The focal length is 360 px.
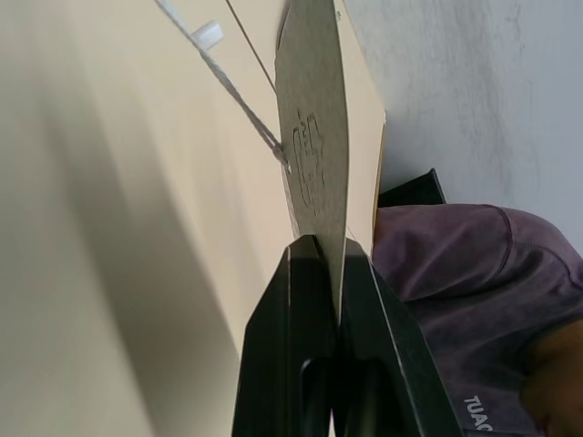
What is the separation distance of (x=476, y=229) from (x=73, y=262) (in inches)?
18.71

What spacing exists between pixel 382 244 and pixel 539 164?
19.50 inches

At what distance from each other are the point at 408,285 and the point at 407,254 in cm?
4.1

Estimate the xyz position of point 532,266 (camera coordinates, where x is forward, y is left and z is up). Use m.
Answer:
(0.445, -0.306, -0.059)

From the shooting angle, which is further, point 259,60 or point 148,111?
point 259,60

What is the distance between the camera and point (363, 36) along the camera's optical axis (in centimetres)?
63.5

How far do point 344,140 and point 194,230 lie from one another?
102 mm

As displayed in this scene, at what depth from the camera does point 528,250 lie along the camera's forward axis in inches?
17.65

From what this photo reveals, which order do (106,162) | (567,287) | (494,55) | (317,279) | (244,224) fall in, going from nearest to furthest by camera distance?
1. (317,279)
2. (106,162)
3. (244,224)
4. (567,287)
5. (494,55)

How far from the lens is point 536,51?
1.947ft

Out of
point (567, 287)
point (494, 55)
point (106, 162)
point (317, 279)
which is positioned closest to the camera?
point (317, 279)

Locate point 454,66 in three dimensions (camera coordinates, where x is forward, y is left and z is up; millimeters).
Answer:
(645, -302, 276)

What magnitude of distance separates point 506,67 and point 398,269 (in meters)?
0.44

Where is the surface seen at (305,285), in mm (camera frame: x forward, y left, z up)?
(70, -3, -13)

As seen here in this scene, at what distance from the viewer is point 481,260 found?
1.502 ft

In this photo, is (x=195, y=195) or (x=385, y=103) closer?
(x=195, y=195)

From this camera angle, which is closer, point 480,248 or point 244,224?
point 244,224

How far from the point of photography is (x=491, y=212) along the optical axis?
472 millimetres

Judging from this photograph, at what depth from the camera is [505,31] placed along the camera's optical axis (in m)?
0.59

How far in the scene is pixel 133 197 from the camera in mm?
128

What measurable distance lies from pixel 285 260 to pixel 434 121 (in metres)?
0.75

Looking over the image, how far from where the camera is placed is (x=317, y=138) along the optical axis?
7.5cm

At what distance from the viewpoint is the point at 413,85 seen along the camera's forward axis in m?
0.69
